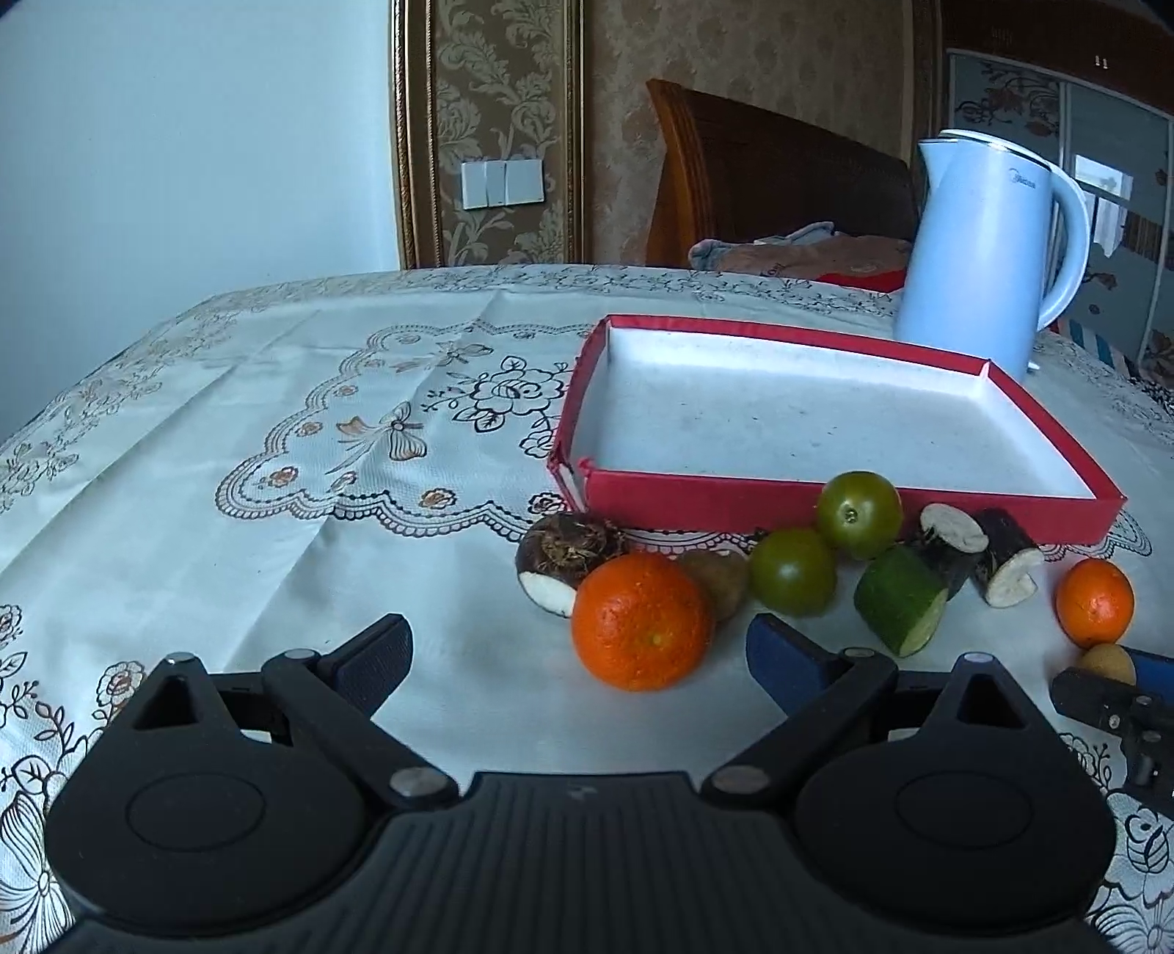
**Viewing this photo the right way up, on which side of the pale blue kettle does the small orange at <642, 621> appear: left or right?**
left

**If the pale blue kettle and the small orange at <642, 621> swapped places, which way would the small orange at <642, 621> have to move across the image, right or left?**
right

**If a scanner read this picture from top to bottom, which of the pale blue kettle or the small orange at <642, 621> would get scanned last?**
the small orange

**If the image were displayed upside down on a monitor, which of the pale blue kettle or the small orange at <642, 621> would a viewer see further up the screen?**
the small orange

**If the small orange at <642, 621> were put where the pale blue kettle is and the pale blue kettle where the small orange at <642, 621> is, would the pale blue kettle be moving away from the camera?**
no

